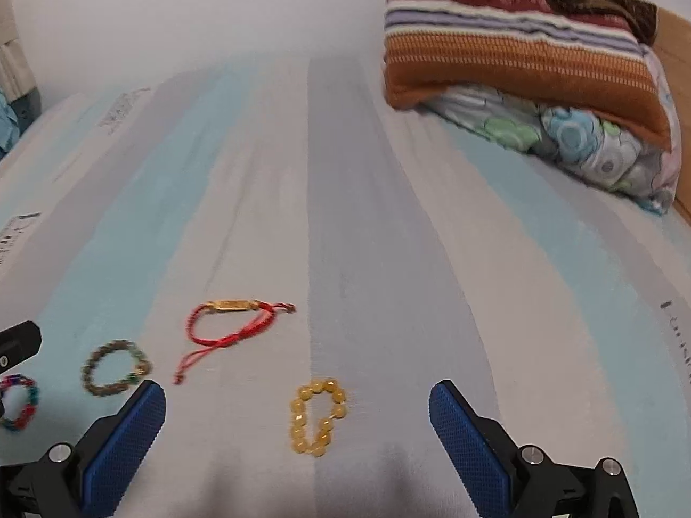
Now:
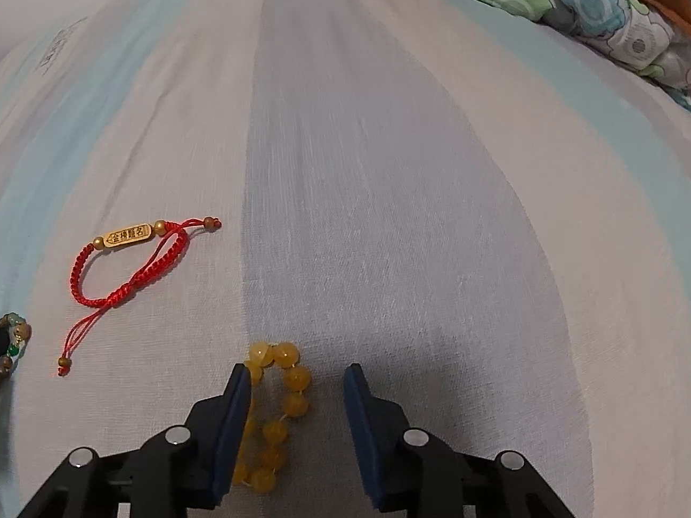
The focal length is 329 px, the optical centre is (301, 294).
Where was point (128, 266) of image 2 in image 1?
[233, 324]
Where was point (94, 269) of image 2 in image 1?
[204, 321]
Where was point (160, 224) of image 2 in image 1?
[256, 303]
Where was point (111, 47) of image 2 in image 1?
[179, 132]
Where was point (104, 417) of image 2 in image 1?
[210, 413]
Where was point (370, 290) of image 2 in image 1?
[381, 353]
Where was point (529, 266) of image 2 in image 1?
[474, 346]
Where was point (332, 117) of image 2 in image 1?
[363, 247]
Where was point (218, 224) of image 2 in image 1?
[294, 309]
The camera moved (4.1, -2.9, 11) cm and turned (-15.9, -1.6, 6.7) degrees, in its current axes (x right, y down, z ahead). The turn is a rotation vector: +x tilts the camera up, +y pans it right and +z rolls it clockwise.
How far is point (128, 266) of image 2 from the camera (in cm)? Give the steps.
Match in image 1: (233, 324)
Lens distortion: too large to triangulate
Depth ≈ 15.6 cm
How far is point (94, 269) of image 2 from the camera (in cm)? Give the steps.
Match in image 1: (204, 321)
Lens distortion: too large to triangulate
Depth ≈ 15.9 cm
